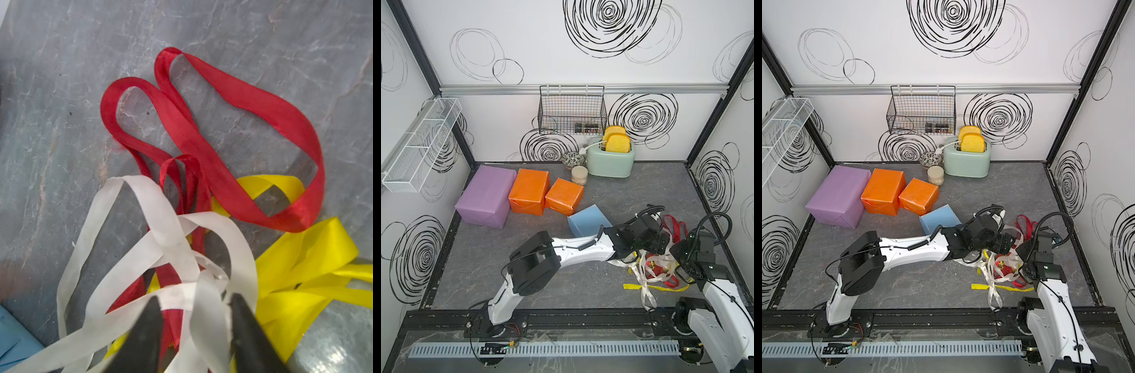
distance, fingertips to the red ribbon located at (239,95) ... 13.0 cm
